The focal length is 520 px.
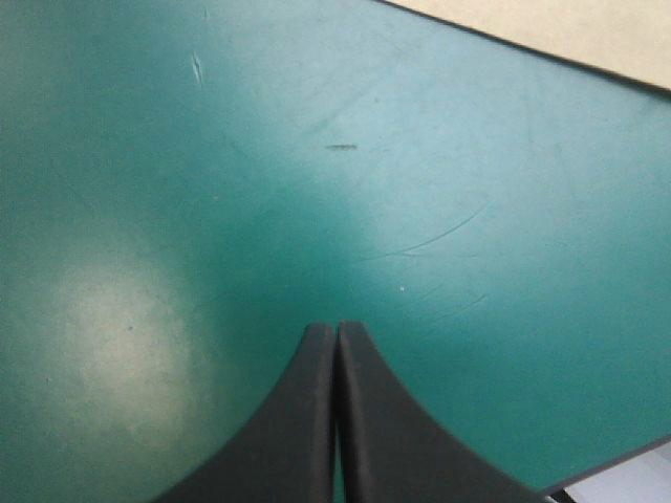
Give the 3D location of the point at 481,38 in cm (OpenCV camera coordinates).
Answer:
(4.4, -5.5, 15.2)

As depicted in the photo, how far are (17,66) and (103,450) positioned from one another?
0.112 meters

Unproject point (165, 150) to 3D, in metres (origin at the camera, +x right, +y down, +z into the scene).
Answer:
(-0.047, -0.022, 0.149)

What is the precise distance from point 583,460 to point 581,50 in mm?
123

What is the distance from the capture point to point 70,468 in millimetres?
152

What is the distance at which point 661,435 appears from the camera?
0.160 m

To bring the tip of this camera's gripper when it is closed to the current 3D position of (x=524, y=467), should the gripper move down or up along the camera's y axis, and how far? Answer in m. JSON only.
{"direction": "down", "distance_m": 0.042}

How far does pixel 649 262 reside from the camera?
15.7cm

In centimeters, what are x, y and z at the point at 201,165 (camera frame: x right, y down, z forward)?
(-3.7, -1.8, 15.0)

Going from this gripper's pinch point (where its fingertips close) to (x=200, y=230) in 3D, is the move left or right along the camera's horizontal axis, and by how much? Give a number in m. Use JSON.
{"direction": "left", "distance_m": 0.039}

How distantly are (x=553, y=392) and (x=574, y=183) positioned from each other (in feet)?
0.207

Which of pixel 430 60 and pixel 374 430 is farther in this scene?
pixel 430 60

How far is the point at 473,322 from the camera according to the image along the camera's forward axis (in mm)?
155

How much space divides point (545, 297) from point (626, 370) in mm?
33

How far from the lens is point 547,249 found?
15.6 centimetres

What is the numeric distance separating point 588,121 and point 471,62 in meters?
0.039

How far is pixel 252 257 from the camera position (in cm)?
15.1

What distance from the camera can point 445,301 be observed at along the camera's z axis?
15.5cm

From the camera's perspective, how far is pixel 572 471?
15.9 cm

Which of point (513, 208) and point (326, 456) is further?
point (513, 208)

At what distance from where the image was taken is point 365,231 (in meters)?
0.153

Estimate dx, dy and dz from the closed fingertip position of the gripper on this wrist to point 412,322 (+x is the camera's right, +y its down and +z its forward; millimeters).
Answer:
(23, -3, 34)

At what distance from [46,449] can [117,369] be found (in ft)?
0.101

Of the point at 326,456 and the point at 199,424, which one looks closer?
the point at 326,456

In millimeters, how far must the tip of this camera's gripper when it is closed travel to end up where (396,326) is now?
39
